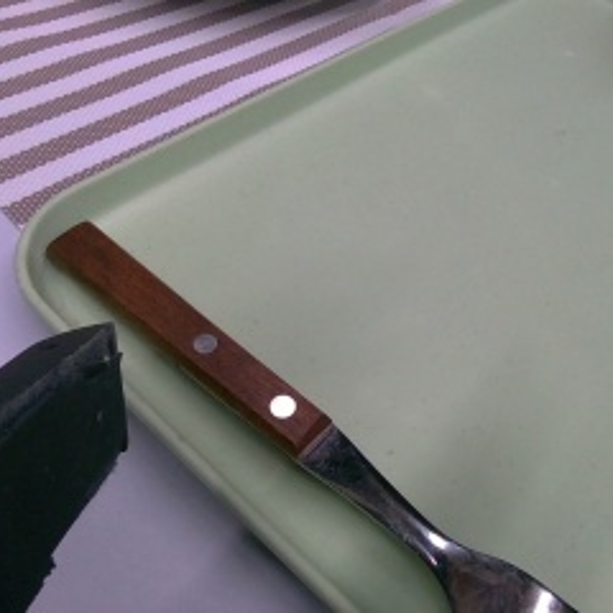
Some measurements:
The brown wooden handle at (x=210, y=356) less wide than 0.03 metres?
yes

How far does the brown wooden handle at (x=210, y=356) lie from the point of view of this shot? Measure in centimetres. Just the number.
14

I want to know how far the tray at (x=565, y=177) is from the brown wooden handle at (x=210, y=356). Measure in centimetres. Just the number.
16

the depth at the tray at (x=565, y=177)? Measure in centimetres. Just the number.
23

